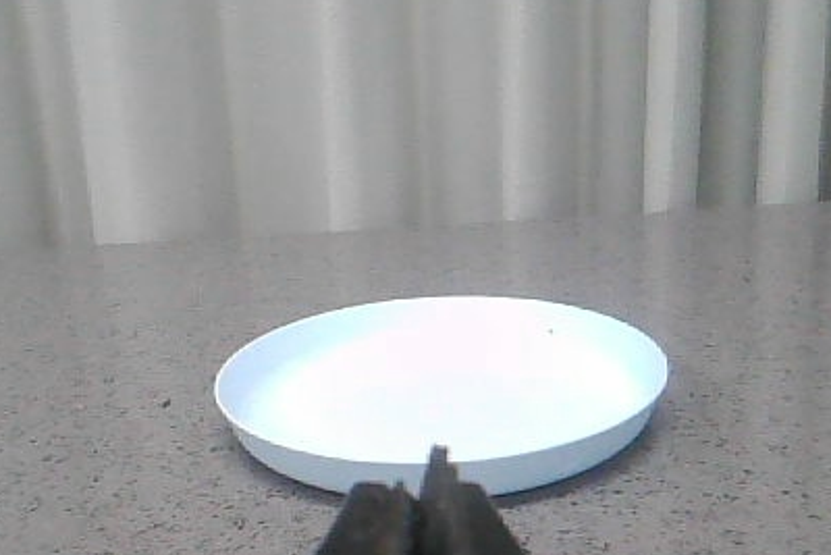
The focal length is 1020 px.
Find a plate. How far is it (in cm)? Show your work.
Position in the image: (532, 389)
Opposite edges: (217, 395), (657, 395)
Apparent size = 657 − 217 = 440 px
True size ≈ 17.4 cm
Depth = focal length × true size / apparent size = 1020 × 17.4 / 440 = 40.3 cm
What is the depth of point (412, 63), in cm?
72.6
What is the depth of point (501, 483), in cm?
34.8
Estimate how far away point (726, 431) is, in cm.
39.6
